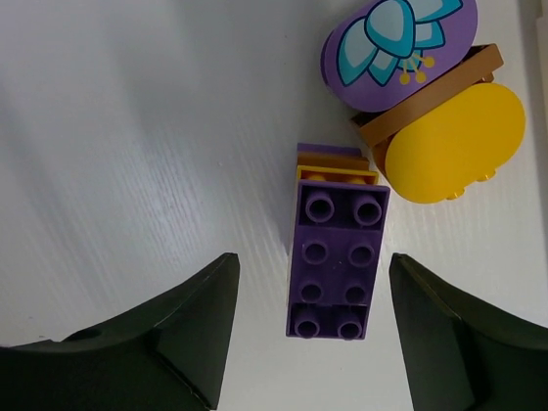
Relative to the gripper's fingertips, which is closer, the rounded purple brick at pixel (400, 27) or the long purple brick at pixel (338, 232)?
The long purple brick

Horizontally in the photo, is the path from the rounded yellow brick at pixel (455, 145) to the long purple brick at pixel (338, 232) to the right or to the left?
Left

do the fingertips overshoot the rounded yellow brick at pixel (455, 145) when the gripper goes 7.7 centimetres forward? Reply YES or NO.
YES

